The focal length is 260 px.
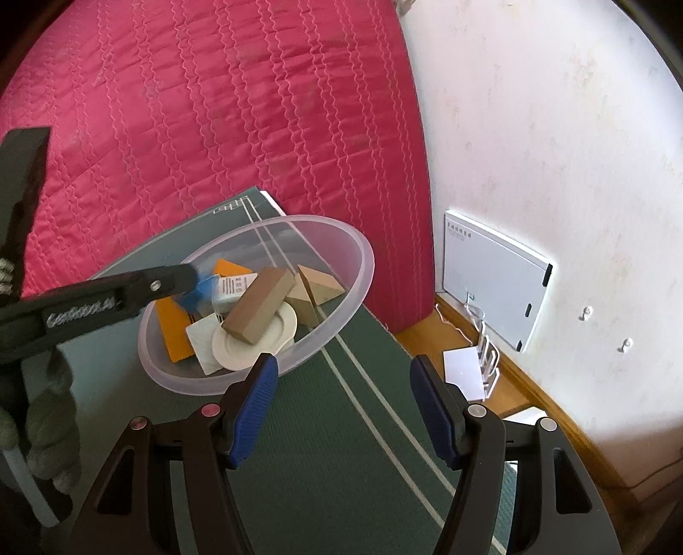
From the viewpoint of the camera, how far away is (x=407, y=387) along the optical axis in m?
0.151

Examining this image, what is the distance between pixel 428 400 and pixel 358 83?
2.345 ft

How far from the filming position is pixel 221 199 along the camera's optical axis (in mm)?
553

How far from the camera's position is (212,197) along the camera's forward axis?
54.2cm

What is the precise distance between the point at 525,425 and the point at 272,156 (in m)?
0.647

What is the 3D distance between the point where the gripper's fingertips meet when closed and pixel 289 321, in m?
0.062

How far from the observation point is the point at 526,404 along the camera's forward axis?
66.9cm

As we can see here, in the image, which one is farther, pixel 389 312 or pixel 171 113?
pixel 389 312

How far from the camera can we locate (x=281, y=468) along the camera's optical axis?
123 millimetres

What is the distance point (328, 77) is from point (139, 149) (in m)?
0.479

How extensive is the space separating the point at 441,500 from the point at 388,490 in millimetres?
28

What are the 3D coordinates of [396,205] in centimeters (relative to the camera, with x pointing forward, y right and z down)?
(75.0, 16.1, -25.0)

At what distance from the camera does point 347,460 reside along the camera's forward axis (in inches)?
4.84

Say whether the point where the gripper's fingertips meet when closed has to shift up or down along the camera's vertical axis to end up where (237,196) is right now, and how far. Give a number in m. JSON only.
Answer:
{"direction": "up", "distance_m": 0.255}

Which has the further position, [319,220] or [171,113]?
[171,113]

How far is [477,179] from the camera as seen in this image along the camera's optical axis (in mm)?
610

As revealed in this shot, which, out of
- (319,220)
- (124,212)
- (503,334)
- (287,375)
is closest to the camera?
(287,375)

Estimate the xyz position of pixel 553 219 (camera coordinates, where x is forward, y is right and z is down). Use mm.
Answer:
(440, 478, -160)

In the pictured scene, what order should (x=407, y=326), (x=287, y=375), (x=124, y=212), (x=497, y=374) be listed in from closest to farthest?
(x=287, y=375), (x=124, y=212), (x=497, y=374), (x=407, y=326)

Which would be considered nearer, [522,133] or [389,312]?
[522,133]

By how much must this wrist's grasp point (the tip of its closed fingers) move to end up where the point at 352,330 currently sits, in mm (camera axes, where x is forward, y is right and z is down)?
(65, 6, -6)

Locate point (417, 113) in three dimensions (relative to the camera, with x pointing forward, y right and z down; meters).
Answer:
(0.628, 0.220, -0.519)

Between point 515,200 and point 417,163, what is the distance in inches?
12.48

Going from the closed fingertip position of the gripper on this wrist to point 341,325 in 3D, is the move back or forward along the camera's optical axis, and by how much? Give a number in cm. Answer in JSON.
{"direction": "forward", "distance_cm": 2.5}

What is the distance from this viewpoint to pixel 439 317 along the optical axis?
1.076 meters

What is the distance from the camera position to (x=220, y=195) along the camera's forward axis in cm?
54.8

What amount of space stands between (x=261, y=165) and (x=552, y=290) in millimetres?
776
